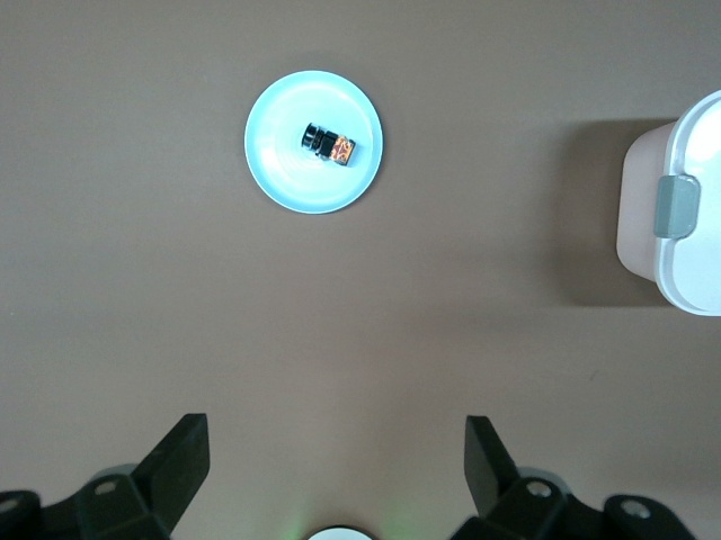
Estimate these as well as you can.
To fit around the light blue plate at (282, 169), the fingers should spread 0.184 metres.
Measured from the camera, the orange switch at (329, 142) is 0.570 metres away.
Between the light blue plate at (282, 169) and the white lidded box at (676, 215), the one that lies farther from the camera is the light blue plate.
